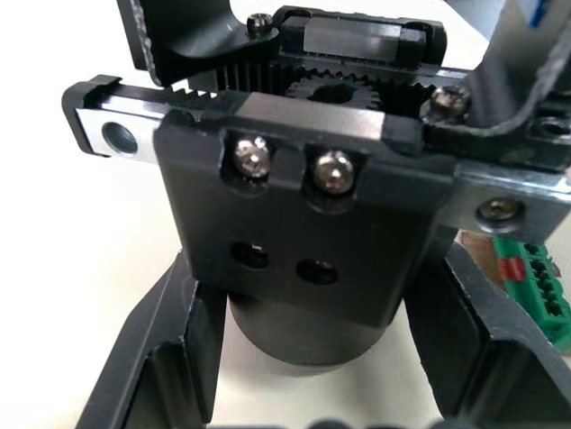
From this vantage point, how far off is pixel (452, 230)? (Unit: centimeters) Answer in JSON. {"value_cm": 6.5}
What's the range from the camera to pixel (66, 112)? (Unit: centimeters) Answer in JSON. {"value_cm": 6.5}
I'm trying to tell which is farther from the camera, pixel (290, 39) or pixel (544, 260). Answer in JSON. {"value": "pixel (544, 260)"}
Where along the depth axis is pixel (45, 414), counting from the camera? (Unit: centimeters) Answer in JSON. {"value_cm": 8.2}
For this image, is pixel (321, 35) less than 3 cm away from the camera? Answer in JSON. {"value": false}
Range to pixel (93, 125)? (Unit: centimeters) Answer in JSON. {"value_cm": 6.5}
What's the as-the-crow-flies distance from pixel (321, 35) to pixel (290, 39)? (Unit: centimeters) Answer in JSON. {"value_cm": 0.6}
